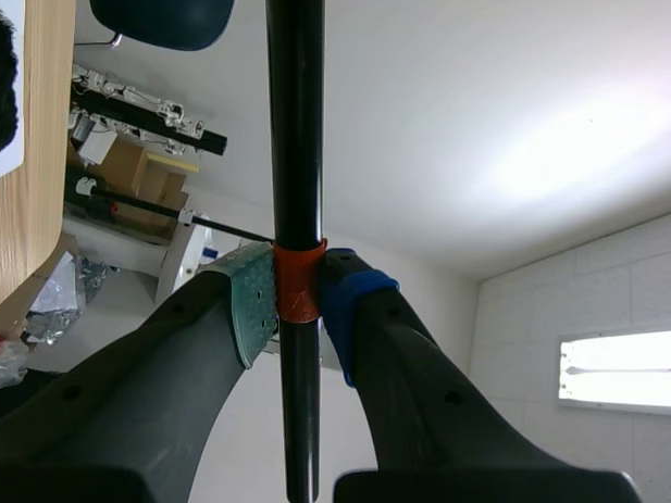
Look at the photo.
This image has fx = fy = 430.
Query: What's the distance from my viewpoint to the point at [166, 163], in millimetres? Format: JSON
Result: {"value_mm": 2213}
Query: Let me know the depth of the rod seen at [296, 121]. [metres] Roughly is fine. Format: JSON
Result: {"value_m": 0.10}
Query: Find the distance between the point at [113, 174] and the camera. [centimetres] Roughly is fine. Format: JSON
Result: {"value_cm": 201}
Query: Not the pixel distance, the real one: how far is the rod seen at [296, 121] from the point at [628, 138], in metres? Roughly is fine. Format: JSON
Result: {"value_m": 1.73}
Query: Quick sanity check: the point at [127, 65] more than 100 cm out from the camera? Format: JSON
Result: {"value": true}
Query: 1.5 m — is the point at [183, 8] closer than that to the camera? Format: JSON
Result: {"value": true}
